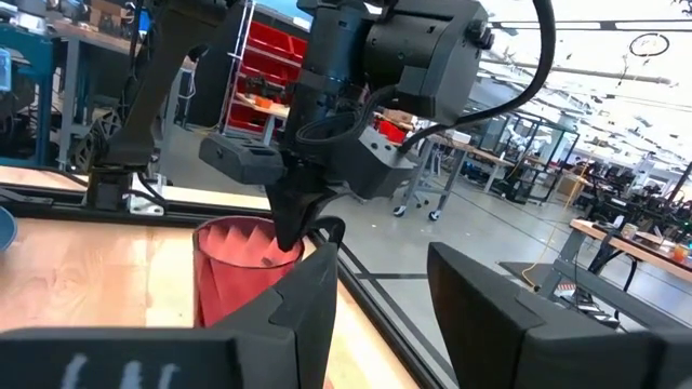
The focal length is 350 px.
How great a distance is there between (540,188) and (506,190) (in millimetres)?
509

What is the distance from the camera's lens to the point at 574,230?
2.390m

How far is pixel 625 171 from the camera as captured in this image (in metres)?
4.909

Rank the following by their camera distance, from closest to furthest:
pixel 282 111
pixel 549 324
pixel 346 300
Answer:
1. pixel 549 324
2. pixel 346 300
3. pixel 282 111

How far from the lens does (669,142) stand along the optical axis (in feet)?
15.006

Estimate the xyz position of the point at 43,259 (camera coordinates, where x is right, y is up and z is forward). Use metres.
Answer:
(-0.379, -0.080, 0.429)

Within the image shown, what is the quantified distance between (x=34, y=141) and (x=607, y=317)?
4.207 meters

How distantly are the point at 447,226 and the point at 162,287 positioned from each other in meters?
3.867

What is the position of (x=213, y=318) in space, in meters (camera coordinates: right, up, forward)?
(-0.111, -0.102, 0.288)

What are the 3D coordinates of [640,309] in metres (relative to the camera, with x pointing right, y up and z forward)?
(1.673, -0.649, 1.961)

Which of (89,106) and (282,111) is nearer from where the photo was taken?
(89,106)

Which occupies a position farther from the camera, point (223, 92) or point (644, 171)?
point (644, 171)

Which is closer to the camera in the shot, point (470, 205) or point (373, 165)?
point (373, 165)

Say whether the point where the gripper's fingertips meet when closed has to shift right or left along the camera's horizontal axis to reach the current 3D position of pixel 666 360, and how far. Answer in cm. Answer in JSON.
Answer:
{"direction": "right", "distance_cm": 2.1}

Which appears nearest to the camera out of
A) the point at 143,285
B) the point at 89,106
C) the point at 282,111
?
the point at 143,285

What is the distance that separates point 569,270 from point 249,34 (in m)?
3.728

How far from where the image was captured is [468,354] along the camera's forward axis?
77mm

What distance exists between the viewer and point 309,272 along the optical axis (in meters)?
0.080

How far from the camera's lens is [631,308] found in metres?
2.009

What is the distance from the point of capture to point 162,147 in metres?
3.055

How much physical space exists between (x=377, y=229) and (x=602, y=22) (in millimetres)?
3831

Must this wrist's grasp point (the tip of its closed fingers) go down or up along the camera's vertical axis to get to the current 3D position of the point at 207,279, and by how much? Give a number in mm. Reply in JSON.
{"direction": "down", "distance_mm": 49}

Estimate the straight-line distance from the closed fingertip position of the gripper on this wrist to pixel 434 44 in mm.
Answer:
161

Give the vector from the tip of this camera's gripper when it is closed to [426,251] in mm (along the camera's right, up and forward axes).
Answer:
(708, -483, 3050)

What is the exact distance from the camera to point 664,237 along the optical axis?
2204 millimetres

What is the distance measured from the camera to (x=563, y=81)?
17.105 ft

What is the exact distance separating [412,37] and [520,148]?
597.1 cm
